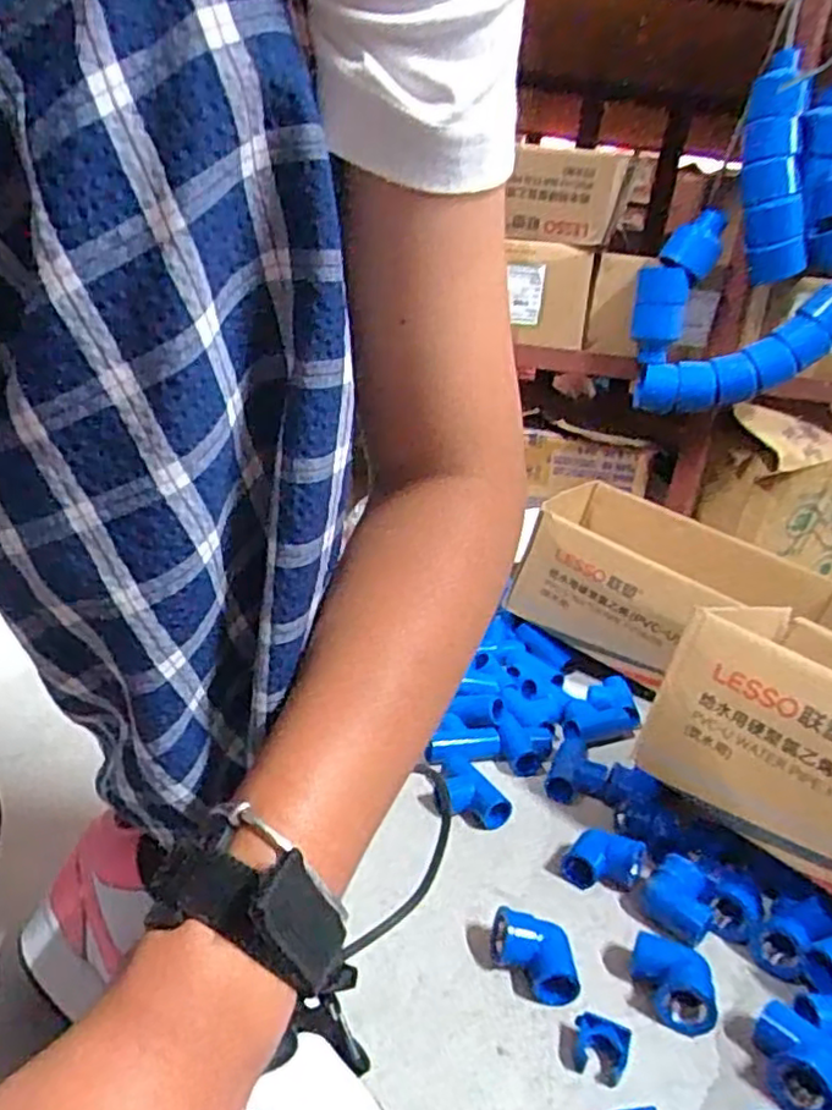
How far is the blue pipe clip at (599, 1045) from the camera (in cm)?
41.7
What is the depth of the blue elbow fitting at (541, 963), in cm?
46.0
